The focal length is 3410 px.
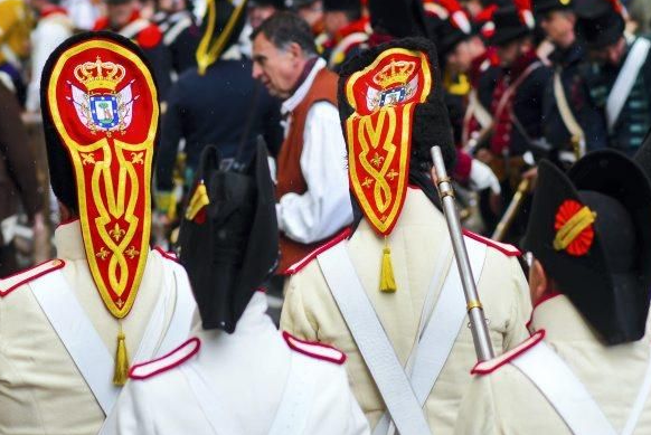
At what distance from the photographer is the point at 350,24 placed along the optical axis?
25836 mm

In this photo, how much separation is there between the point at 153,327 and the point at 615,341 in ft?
7.40

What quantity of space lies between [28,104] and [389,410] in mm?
20352

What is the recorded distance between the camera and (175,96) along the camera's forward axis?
62.8 feet

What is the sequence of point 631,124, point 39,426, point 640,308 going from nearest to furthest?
point 640,308 → point 39,426 → point 631,124

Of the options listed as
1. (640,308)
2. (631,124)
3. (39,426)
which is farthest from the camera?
(631,124)

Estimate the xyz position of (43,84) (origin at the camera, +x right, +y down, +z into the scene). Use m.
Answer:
(-0.77, -0.37, 9.38)

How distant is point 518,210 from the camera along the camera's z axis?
21.3 meters

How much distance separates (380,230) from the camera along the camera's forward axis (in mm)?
9835

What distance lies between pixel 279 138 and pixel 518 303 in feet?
28.7

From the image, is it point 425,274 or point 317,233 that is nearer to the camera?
point 425,274

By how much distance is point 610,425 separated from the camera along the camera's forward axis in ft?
23.4

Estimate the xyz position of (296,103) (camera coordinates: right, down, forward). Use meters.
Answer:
(-0.12, -0.49, 14.71)

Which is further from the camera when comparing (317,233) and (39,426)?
(317,233)

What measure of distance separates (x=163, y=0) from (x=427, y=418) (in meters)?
23.5

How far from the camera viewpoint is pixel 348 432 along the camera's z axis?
764 centimetres

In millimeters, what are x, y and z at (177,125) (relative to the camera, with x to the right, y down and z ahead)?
(-826, -511, 19043)

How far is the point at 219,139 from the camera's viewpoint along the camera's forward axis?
1874cm

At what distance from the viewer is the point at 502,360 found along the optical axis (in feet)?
23.7

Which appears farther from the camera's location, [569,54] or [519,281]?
[569,54]

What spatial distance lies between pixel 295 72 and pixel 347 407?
7271mm

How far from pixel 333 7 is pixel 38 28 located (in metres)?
4.19

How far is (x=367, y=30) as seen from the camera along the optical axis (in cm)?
2410
